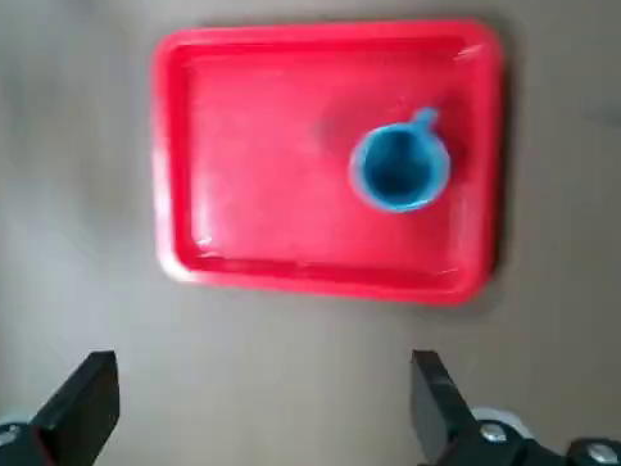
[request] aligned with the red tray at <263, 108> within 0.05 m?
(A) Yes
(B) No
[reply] B
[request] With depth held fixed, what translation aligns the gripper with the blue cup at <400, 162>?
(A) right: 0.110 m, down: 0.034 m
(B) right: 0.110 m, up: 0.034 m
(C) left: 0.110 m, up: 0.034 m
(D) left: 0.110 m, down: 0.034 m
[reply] B
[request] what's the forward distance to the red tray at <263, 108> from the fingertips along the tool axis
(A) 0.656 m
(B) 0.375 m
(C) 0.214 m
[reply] B
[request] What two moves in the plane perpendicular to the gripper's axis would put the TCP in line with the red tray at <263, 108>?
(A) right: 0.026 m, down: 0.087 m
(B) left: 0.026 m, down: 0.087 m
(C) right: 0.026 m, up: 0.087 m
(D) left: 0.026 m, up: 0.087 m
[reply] D
